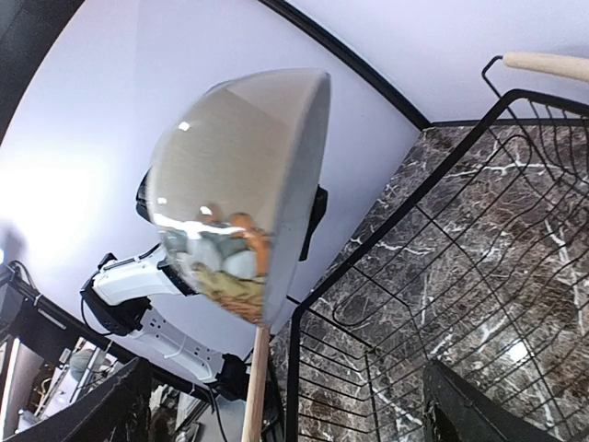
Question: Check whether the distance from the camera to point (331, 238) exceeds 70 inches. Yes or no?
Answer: no

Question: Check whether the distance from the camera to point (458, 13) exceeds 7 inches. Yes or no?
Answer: yes

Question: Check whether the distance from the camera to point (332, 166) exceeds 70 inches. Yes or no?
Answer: no

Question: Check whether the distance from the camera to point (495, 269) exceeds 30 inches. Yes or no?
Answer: no

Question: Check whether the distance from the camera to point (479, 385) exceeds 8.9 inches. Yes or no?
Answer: yes

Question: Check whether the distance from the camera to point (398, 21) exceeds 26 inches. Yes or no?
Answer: no

